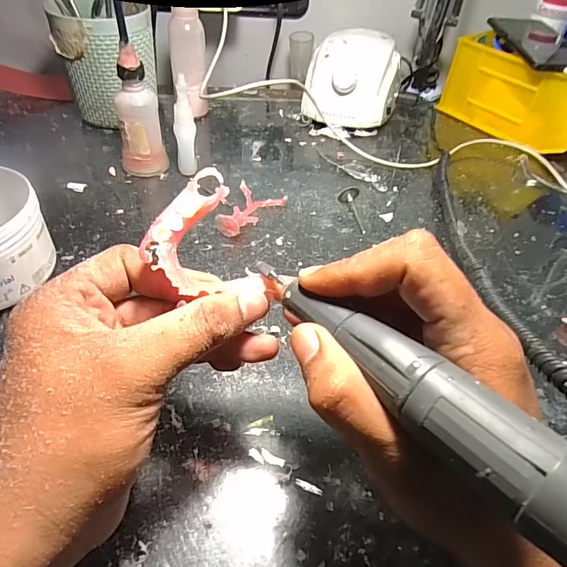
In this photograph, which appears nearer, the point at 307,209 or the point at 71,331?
the point at 71,331

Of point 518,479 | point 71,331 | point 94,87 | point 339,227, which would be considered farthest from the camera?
point 94,87

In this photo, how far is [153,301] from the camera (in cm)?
20.3

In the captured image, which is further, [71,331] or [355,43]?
[355,43]

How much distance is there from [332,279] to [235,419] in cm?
12.7

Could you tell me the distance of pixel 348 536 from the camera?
212 millimetres

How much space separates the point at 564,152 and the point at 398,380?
1.574 ft

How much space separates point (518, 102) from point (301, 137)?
252 millimetres

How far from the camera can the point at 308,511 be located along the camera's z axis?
22.1 centimetres

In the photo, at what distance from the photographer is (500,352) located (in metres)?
0.142

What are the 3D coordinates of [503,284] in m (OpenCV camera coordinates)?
(0.178, 0.001, 0.349)

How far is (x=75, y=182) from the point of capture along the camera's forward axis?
1.279ft

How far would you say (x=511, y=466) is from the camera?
0.113 meters

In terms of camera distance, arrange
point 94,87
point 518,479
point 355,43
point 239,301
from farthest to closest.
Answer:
point 355,43
point 94,87
point 239,301
point 518,479

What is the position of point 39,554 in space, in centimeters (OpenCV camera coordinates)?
(-7.9, 8.8, 13.9)

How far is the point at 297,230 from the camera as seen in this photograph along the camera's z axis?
0.377 m

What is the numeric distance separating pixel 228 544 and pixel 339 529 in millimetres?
55

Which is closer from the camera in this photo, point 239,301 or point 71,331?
point 71,331

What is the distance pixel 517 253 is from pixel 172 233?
320 mm

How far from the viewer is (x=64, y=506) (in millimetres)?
142

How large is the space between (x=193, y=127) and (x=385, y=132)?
0.241m

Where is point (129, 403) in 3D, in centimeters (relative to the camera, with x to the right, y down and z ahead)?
(-5.4, 4.3, 15.3)

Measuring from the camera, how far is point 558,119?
46.8 cm
